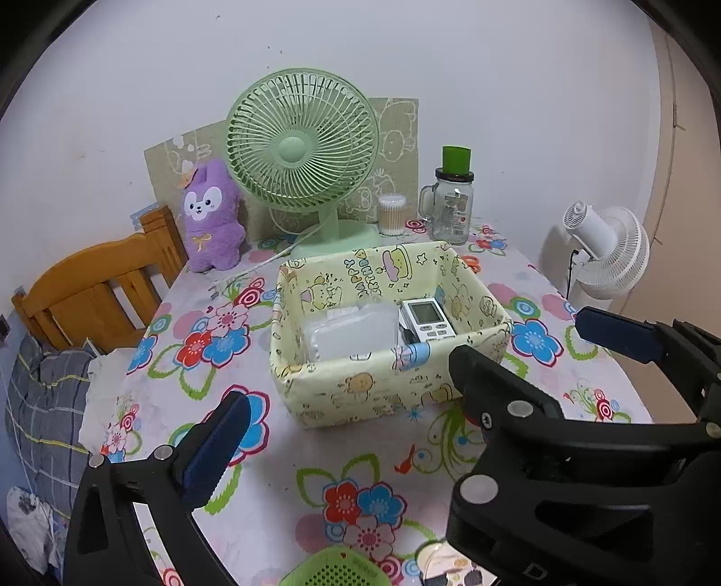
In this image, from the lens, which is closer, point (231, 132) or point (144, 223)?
point (231, 132)

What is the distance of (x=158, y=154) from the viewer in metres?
0.396

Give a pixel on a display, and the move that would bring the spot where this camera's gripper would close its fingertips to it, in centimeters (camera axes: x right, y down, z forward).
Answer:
(428,320), offset (7.6, -2.8, 18.5)

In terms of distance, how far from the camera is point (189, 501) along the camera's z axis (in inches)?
2.23

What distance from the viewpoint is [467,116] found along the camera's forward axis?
18.35 inches

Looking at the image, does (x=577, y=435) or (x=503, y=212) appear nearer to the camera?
(x=577, y=435)

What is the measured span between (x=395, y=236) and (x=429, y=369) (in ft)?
1.274

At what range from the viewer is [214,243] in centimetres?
45.6

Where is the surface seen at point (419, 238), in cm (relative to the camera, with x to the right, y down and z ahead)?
(11.3, -15.4, 53.2)

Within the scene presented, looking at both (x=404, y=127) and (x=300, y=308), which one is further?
(x=404, y=127)

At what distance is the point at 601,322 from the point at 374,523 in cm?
21.5

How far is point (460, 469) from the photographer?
209 mm

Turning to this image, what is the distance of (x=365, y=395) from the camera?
21.1 cm

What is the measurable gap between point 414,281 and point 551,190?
63.3 centimetres

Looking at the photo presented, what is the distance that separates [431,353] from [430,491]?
0.123 m

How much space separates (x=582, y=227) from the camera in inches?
19.94

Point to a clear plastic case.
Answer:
(349, 331)

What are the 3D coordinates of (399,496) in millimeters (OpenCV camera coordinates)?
(31, 153, 197)

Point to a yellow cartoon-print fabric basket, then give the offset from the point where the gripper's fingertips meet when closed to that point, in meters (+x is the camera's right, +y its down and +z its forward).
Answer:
(360, 388), offset (-0.002, 0.020, 0.071)

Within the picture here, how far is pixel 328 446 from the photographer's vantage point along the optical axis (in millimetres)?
237
